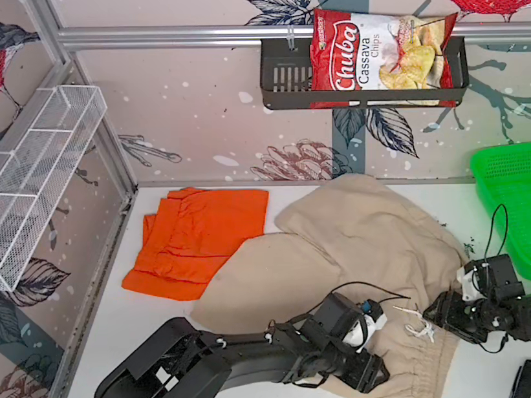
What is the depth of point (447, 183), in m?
1.266
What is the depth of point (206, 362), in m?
0.485
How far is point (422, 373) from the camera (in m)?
0.880
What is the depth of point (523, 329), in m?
0.689
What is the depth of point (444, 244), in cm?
106.7
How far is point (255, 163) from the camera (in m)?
1.236
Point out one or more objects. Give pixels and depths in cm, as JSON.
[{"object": "red cassava chips bag", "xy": [352, 50], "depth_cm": 88.8}, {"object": "white wire mesh shelf", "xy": [66, 121], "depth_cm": 92.0}]
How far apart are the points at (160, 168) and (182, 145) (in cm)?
10.4
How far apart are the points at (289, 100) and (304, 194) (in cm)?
31.6
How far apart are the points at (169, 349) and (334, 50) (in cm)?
62.9
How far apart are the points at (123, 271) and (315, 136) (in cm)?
55.4
